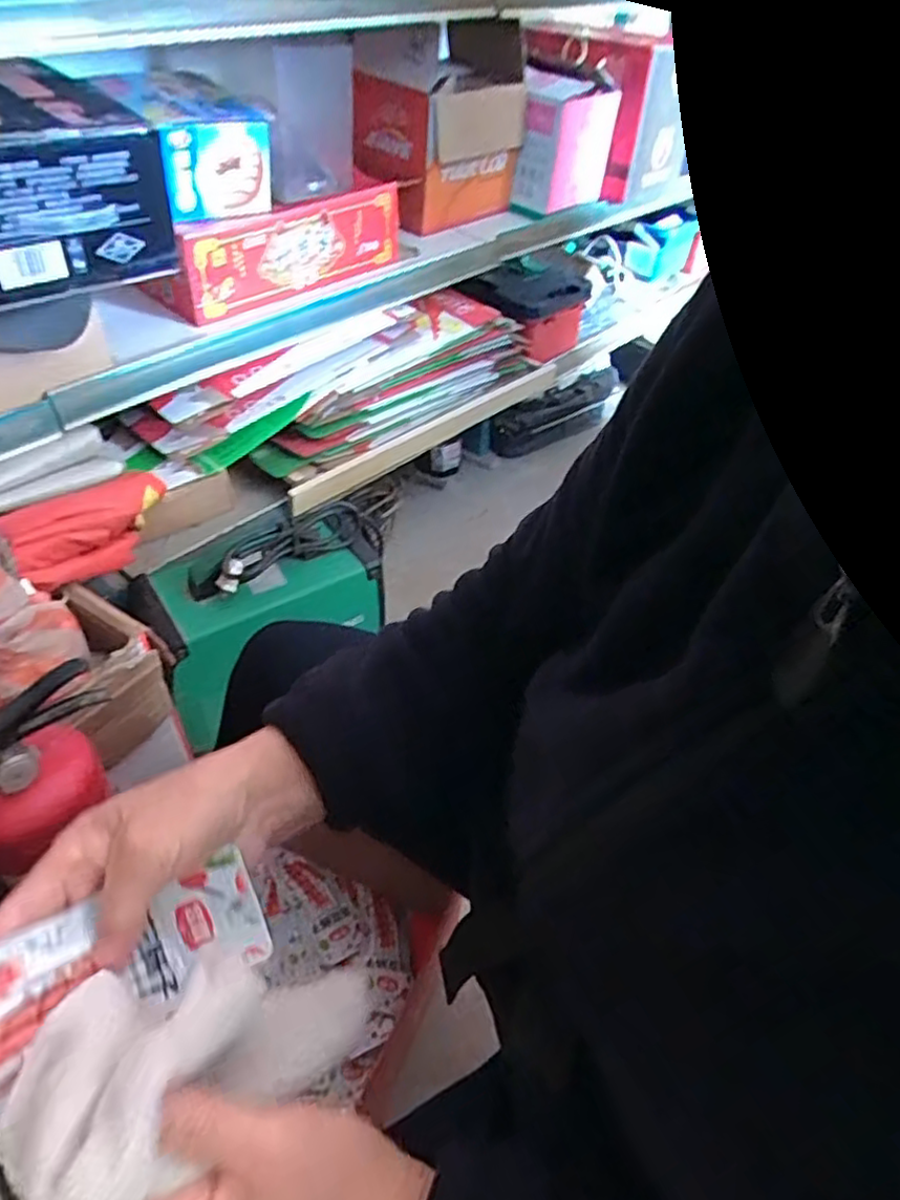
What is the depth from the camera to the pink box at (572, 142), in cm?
141.1
